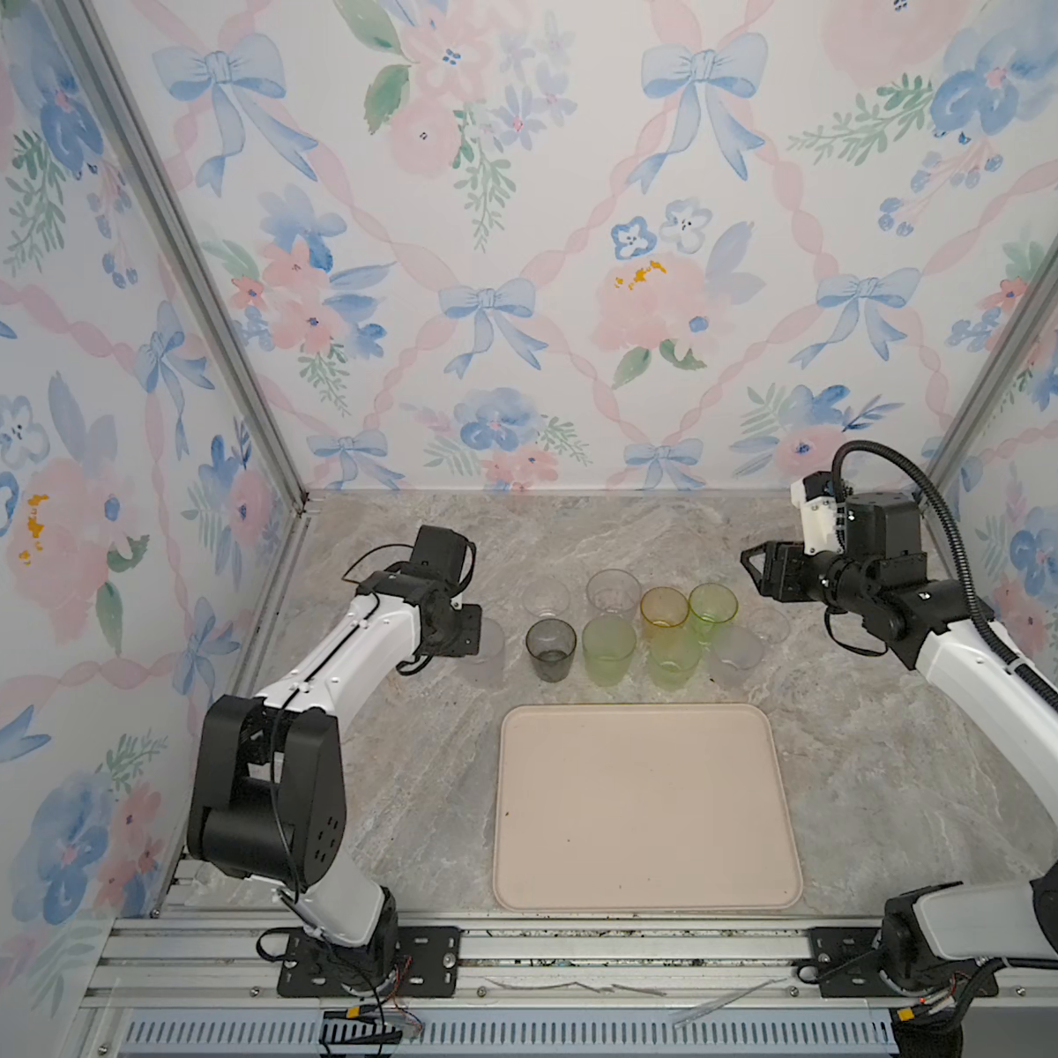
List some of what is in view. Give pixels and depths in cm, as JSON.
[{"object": "beige plastic tray", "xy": [603, 807], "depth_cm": 86.9}, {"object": "grey smoked plastic cup", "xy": [551, 646], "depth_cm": 104.2}]
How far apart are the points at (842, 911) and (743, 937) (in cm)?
12.5
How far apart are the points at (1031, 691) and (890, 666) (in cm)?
53.7
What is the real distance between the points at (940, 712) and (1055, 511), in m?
0.336
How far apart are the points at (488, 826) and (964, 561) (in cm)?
63.7
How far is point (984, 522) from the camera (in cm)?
111.7
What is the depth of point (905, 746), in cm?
93.3
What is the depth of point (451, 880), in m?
0.815
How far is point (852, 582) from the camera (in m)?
0.676
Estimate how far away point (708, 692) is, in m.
0.990
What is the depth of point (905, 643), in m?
0.592
